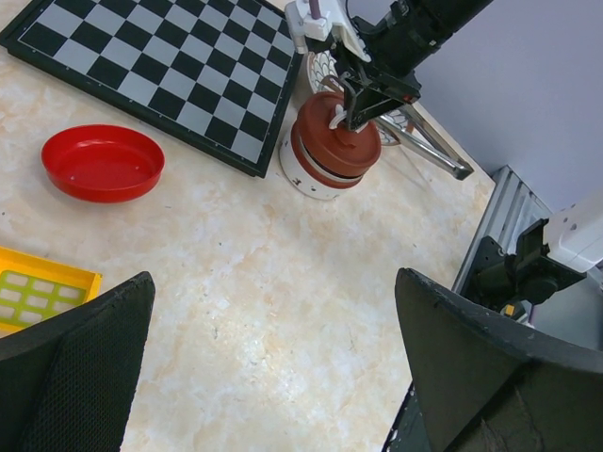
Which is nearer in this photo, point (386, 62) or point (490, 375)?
point (490, 375)

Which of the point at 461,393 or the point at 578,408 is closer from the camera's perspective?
the point at 578,408

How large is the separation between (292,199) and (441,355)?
432 millimetres

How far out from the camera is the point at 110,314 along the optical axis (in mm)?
105

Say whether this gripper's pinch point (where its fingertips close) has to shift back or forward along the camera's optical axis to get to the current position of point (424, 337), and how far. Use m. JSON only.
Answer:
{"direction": "back", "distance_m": 0.026}

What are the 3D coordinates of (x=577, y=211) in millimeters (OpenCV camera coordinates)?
(326, -17, 498)

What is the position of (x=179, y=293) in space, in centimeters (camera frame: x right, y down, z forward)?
(-12.6, 6.9, 41.1)

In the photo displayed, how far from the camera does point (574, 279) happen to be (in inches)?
20.61

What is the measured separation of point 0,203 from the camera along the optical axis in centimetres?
35.7

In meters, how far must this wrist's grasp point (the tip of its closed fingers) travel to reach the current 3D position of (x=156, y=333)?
0.282

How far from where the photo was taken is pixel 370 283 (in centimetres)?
54.4

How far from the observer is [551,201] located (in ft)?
2.769

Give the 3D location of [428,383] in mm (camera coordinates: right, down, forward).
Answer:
(37, 46, 120)

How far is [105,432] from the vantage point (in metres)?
0.102

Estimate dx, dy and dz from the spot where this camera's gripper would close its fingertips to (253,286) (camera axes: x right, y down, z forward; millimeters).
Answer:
(-45, 49, 308)

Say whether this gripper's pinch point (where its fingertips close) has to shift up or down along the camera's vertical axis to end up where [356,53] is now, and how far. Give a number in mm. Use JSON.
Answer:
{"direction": "up", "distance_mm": 177}

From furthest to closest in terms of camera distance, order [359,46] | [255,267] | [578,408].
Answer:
[255,267] → [359,46] → [578,408]

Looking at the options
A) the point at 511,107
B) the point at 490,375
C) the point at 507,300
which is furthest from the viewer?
the point at 511,107

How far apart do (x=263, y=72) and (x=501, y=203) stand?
0.504 m

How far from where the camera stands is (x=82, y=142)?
40.7 cm

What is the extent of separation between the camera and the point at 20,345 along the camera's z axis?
7.6cm

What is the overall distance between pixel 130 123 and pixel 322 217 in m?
0.265

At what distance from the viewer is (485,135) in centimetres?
82.6

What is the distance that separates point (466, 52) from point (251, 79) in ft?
1.419

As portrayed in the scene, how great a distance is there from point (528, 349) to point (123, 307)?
0.329 feet

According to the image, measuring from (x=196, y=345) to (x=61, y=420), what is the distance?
33.3 cm

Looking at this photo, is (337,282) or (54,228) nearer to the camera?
(54,228)
